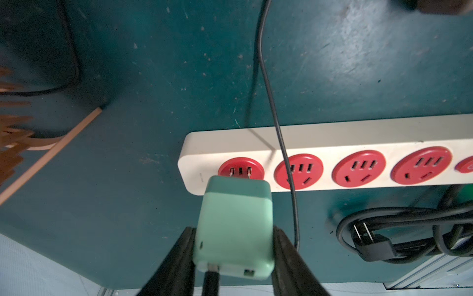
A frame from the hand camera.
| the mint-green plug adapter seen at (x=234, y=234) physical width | 3.9 cm |
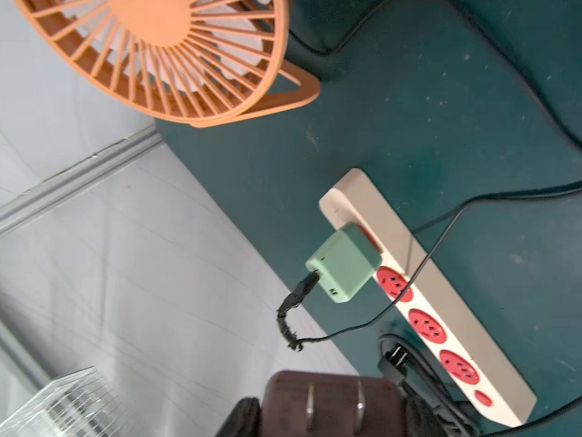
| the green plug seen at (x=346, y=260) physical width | 5.0 cm |
